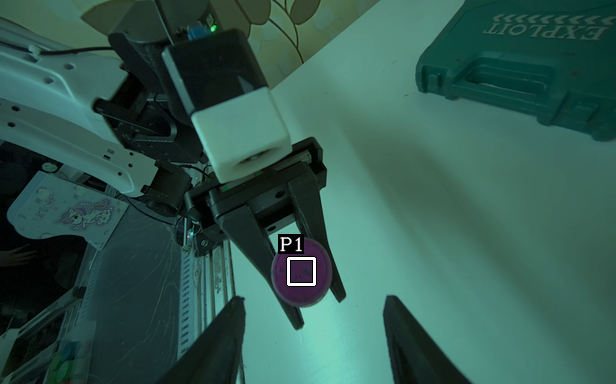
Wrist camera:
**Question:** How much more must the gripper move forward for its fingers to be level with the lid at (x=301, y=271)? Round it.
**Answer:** Approx. 3 centimetres.

